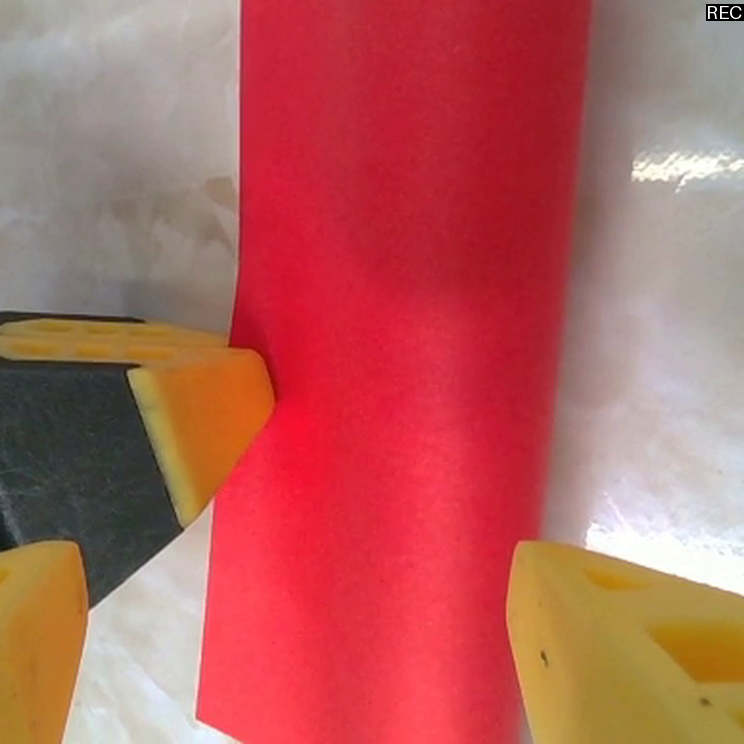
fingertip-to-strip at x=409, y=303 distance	0.052 m
